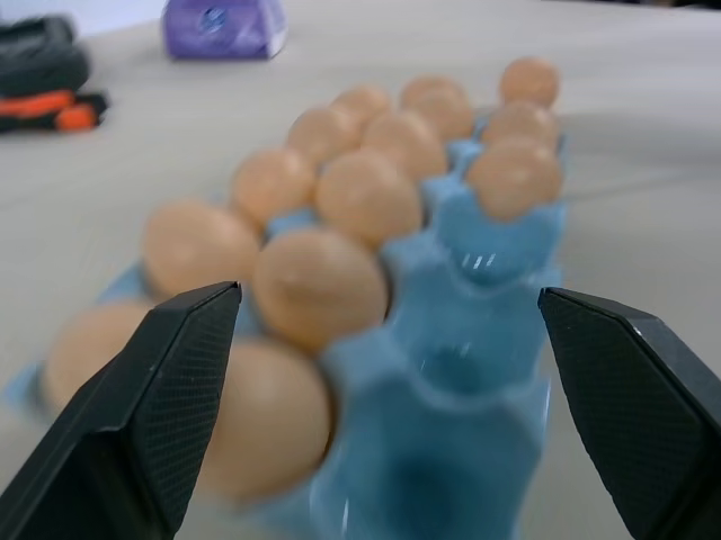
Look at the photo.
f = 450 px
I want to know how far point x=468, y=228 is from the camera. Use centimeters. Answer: 19.0 centimeters
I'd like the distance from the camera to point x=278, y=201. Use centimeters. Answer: 18.6 centimeters
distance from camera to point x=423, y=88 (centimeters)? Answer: 26.8 centimeters
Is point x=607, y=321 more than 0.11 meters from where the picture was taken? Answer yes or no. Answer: no
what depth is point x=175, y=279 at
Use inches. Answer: 6.0 inches
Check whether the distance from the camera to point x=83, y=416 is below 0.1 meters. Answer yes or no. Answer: yes
